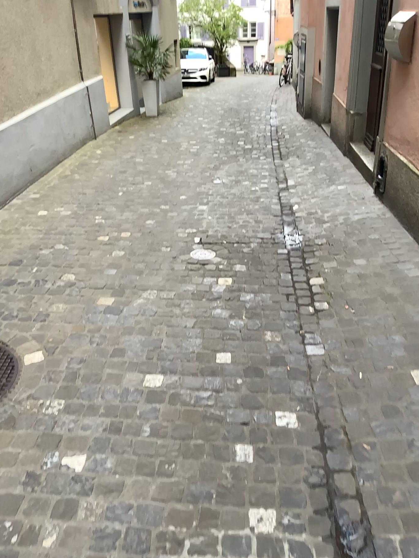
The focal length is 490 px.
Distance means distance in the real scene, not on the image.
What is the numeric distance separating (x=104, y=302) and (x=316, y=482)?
1.67m

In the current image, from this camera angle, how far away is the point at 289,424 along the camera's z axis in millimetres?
2052

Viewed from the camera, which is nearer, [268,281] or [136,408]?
[136,408]

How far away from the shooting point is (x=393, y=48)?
3.66m

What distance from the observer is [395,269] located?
10.4 feet

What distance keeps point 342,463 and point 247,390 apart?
53cm

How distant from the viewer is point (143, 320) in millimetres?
2790

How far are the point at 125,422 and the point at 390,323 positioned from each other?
149 centimetres

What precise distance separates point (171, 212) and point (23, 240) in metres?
1.25

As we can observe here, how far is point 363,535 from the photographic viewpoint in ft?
5.28

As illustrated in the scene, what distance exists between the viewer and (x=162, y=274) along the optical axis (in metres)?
3.29

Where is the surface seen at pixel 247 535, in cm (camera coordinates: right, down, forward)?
(12, 84, 162)

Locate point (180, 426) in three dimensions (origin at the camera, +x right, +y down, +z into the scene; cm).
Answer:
(-12, 61, 205)

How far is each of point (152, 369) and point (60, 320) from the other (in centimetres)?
73

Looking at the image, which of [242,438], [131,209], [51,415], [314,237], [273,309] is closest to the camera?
[242,438]

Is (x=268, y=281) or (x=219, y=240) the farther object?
(x=219, y=240)

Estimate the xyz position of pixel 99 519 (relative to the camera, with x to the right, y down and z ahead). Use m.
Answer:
(-0.37, 0.81, 1.67)

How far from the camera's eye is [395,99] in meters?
3.81

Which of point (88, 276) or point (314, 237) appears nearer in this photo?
point (88, 276)

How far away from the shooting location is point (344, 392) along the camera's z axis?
7.24 ft

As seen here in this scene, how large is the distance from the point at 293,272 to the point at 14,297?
1.80 m

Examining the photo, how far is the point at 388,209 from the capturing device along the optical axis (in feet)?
13.4

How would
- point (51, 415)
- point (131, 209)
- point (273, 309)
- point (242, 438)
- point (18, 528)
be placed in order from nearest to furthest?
1. point (18, 528)
2. point (242, 438)
3. point (51, 415)
4. point (273, 309)
5. point (131, 209)
